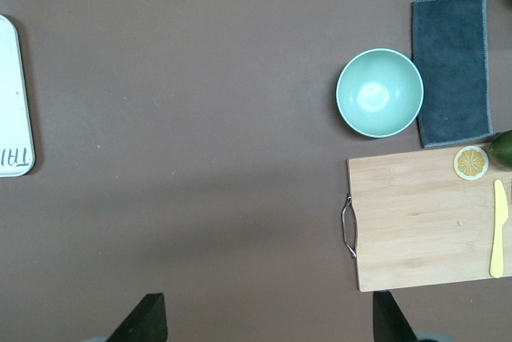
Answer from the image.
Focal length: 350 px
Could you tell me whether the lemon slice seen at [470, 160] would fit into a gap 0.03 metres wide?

no

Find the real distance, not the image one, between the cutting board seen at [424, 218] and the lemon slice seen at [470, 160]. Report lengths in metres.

0.12 metres

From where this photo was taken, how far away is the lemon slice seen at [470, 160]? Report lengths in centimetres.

59 centimetres

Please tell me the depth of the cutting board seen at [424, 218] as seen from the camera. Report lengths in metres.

0.60 metres

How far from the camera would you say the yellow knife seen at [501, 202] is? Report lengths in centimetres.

60 centimetres

